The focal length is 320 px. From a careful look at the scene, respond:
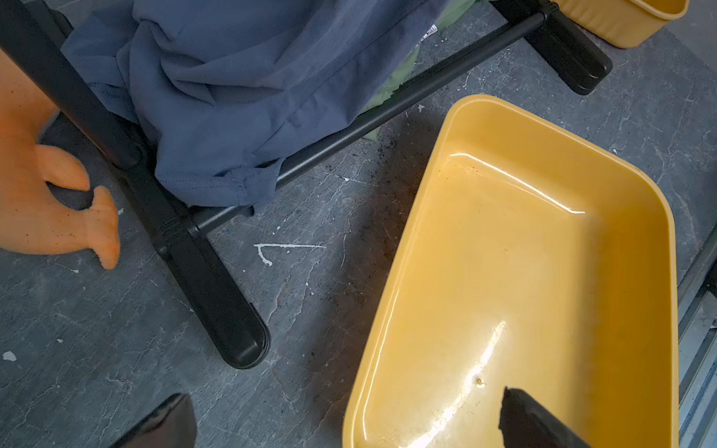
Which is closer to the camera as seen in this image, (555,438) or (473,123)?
(555,438)

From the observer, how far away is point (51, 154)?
0.856 feet

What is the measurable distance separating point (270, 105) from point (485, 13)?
386 mm

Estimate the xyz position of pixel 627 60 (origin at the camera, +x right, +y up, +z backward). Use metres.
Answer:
(0.421, 0.239, -0.522)

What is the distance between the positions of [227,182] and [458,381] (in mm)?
265

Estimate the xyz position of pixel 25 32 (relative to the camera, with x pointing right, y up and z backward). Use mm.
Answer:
(-167, 89, -154)

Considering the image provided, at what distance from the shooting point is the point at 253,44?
0.232 meters

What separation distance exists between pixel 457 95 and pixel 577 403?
34.6 cm

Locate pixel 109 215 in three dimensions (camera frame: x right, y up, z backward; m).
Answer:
(-0.212, 0.007, -0.261)

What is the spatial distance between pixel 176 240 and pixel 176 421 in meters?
0.195

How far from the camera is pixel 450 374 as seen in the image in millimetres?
293

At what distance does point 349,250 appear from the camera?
0.318 meters

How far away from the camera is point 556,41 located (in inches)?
18.18

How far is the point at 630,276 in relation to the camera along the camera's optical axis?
33.1 cm

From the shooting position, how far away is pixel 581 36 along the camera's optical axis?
0.450 metres

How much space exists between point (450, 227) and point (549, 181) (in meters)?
0.134

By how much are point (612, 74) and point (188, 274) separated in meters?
0.629

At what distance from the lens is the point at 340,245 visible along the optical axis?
1.043ft

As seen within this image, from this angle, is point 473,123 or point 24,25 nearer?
point 24,25

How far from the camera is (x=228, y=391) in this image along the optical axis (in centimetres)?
25.5

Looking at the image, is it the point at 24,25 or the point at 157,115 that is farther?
the point at 157,115

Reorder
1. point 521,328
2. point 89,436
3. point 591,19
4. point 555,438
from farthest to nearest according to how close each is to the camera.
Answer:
point 591,19, point 521,328, point 89,436, point 555,438

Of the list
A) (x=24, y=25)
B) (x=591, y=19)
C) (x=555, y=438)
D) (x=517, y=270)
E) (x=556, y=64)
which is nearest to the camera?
(x=555, y=438)
